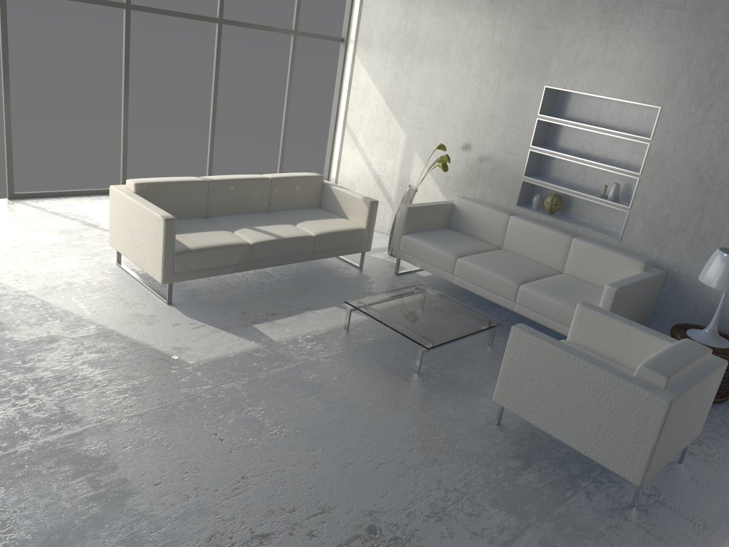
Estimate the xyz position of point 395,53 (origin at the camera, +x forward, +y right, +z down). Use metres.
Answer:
(6.03, 0.30, -2.10)

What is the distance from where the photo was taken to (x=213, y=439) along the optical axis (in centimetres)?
288

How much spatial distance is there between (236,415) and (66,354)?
40.8 inches

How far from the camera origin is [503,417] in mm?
3436

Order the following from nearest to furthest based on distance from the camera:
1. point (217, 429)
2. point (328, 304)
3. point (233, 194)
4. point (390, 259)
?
point (217, 429) < point (328, 304) < point (233, 194) < point (390, 259)

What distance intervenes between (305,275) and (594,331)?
2288 millimetres

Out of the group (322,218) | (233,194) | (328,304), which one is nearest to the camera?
(328,304)

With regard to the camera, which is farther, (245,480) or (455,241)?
(455,241)

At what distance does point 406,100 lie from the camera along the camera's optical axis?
6.02 m

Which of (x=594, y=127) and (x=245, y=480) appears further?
(x=594, y=127)

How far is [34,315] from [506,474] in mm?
2787

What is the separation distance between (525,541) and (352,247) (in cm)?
296

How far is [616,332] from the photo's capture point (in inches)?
135

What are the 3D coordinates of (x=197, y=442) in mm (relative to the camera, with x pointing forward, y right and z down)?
(2837, -750, 760)

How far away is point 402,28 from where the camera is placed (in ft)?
19.5

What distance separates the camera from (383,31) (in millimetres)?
6104

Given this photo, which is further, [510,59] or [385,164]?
[385,164]

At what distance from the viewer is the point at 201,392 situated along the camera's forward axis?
3220mm

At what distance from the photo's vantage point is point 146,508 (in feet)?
7.93

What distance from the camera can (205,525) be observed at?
2.39 meters

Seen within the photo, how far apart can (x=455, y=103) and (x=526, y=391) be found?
3262 mm

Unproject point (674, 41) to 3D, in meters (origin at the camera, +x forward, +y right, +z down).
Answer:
(4.27, 2.10, -1.57)

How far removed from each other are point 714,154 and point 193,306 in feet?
11.8
